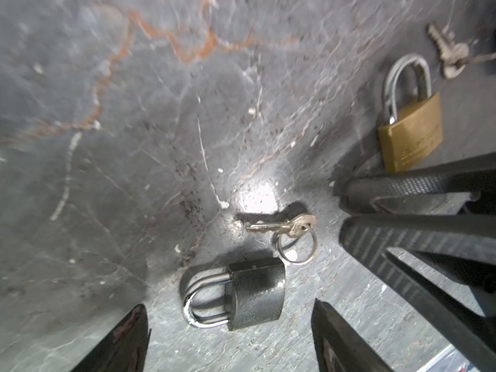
From the camera's spot, on which side of the brass padlock @ <412, 133> should I tell someone to look for the black padlock @ <256, 280>, right or left?
A. left
B. right
A
Suppose the image were accidentally flipped left-to-right. On which side of centre would the brass padlock @ <412, 133> then be, left or right?
A. left
B. right
A
